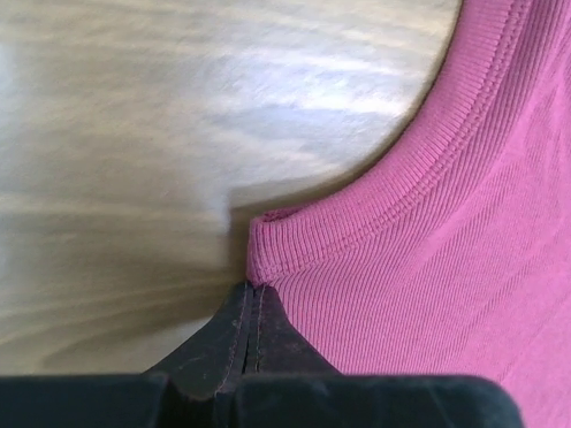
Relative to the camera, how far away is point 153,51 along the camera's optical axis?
118 millimetres

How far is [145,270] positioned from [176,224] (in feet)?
0.06

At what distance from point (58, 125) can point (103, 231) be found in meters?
0.03

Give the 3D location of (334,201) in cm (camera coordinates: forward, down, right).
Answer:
(15.0, -0.4, 1.6)

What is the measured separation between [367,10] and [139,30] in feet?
0.22

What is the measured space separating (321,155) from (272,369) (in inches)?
3.36

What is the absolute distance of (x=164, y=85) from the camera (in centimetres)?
12.2

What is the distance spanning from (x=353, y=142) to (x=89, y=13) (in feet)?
0.28

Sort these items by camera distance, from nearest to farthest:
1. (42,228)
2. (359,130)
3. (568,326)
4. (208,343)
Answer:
(208,343), (42,228), (359,130), (568,326)

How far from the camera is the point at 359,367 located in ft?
0.58

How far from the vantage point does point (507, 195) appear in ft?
0.58

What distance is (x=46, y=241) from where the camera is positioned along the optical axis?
12.2cm

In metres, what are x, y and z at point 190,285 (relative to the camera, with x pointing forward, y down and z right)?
(0.143, 0.023, -0.031)

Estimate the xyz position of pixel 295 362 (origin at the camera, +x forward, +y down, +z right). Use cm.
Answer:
(8.0, 2.7, 0.2)

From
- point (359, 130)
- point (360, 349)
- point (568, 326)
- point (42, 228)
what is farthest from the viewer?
point (568, 326)

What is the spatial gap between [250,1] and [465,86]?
0.08 m

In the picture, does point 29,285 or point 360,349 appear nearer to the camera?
point 29,285

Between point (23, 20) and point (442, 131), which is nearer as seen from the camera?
point (23, 20)

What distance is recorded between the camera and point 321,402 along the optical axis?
0.105 ft

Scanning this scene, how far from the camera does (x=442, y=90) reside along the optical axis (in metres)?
0.15

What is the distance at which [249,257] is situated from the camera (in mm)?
143

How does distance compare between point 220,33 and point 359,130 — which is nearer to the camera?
point 220,33

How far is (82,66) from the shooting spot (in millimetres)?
113
